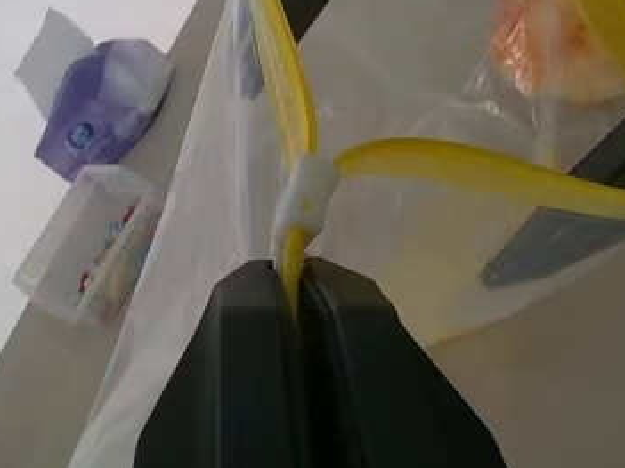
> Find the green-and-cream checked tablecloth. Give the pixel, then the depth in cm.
I don't see a green-and-cream checked tablecloth.
> Depth to the orange snack, please. Use a full sentence.
The orange snack lies at roughly 23.1 cm from the camera.
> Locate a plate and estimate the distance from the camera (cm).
I'd need a view that shows the plate, and this one doesn't.
